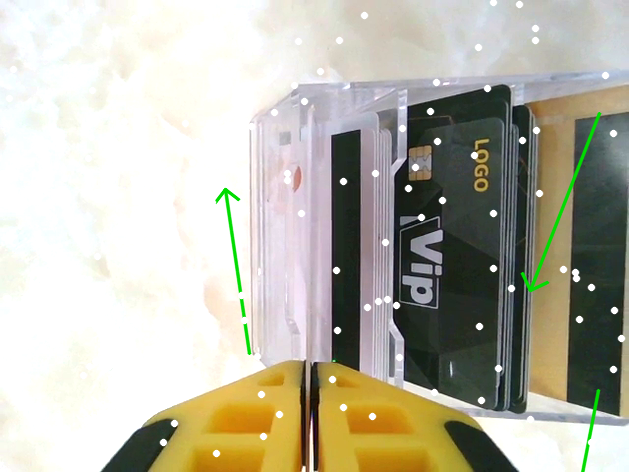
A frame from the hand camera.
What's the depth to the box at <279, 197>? 15.3 centimeters.
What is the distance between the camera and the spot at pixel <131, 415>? 17.0 centimeters.
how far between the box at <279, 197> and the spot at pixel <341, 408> 9.8 centimeters.
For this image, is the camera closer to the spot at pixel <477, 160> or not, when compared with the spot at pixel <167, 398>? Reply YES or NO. YES.
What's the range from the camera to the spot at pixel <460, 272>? 11.8 centimeters.
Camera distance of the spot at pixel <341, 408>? 6.8 centimeters.
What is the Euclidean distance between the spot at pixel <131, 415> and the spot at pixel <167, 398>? 1.7 centimeters.
